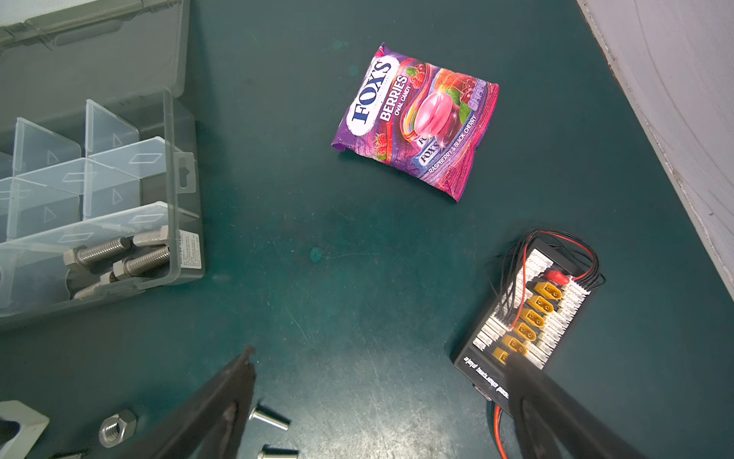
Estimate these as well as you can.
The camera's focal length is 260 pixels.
Question: A horizontal scan of the image sees the silver nut at [118, 426] before the slim silver screw at [276, 423]. At which edge, left or right, does the scan finish?
Answer: Right.

Question: If a tracker's offset is estimated x minus true x (rightward positive), and it put the estimate on the slim silver screw at [276, 423] when the truth was the silver nut at [118, 426], is the offset negative or positive?
Answer: Positive.

